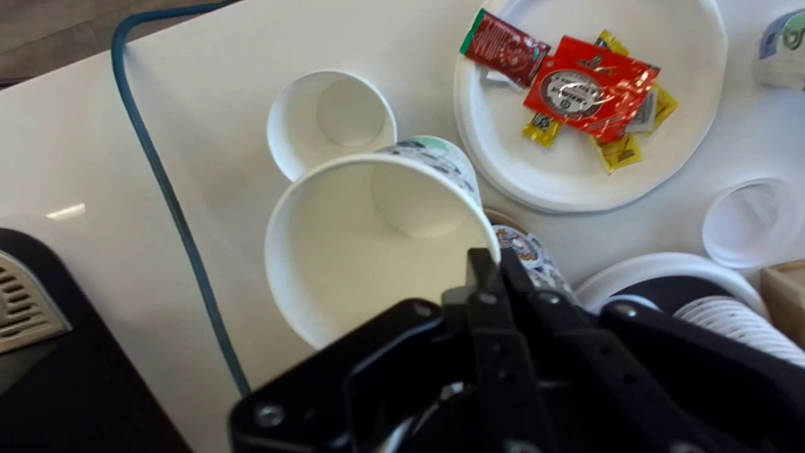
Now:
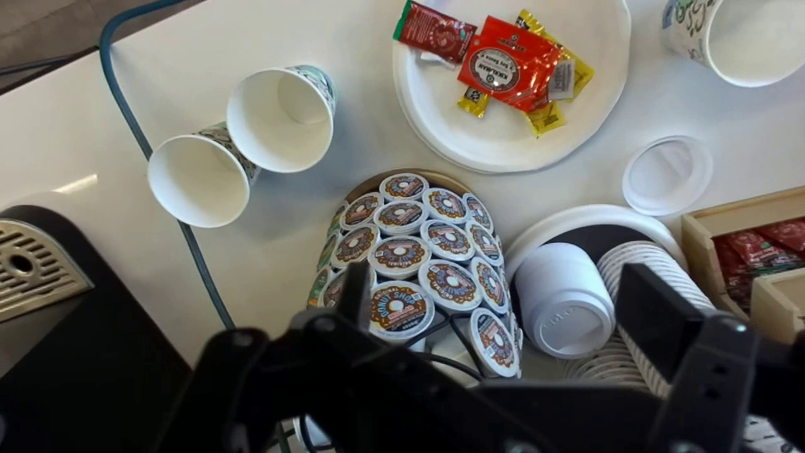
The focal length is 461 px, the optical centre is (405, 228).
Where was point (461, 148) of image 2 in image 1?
[523, 182]
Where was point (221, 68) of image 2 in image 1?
[253, 79]
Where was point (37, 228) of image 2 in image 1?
[11, 257]
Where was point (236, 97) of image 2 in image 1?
[279, 104]
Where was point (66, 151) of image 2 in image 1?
[56, 166]
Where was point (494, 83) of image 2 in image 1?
[570, 109]
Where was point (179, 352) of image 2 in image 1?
[165, 411]
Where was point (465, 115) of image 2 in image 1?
[529, 145]
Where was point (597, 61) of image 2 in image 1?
[682, 92]
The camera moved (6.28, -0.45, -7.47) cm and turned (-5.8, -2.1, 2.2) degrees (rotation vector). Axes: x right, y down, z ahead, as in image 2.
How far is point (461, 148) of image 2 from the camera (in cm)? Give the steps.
Same point in image 1: (523, 182)
Lens distortion: small
With the camera's turn undone = (523, 182) rotated by (5.8, 2.1, -2.2) degrees = (540, 129)
Shift in x = 540 − 461 = 79 px
Pixels from centre = 540 − 405 = 135 px
Depth = (focal length × move right − pixels from centre × move ahead) ÷ shift = (461 × 6.28 − 135 × (-7.47)) ÷ 79 = (2895.08 − (-1008.45)) ÷ 79 = 3903.53 ÷ 79 = 49.4 cm
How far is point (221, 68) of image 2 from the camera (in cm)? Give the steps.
Same point in image 1: (253, 79)
Lens distortion: small
With the camera's turn undone = (253, 79) rotated by (5.8, 2.1, -2.2) degrees = (259, 34)
Shift in x = 259 − 221 = 38 px
Pixels from centre = 259 − 405 = -146 px
Depth = (focal length × move right − pixels from centre × move ahead) ÷ shift = (461 × 6.28 − (-146) × (-7.47)) ÷ 38 = (2895.08 − 1090.62) ÷ 38 = 1804.46 ÷ 38 = 47.5 cm
